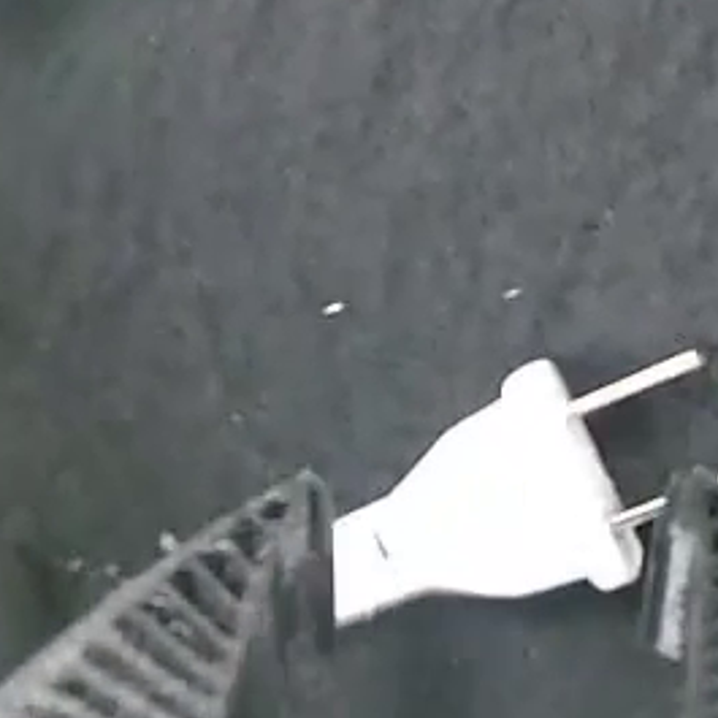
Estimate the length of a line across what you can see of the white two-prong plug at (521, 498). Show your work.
Physical span: about 2.2 cm
Endpoints: (506, 381), (533, 591)
Apparent span = sqrt((533 - 506)^2 + (591 - 381)^2) = 212 px
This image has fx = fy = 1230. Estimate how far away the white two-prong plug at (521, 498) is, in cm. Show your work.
Depth = focal length * physical span / apparent span = 1230 * 2.2 / 212 = 12.8 cm
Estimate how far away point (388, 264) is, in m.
0.14
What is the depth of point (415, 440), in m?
0.14
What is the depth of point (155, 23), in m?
0.14
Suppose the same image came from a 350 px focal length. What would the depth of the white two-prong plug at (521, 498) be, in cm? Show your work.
Depth = focal length * physical span / apparent span = 350 * 2.2 / 212 = 3.6 cm
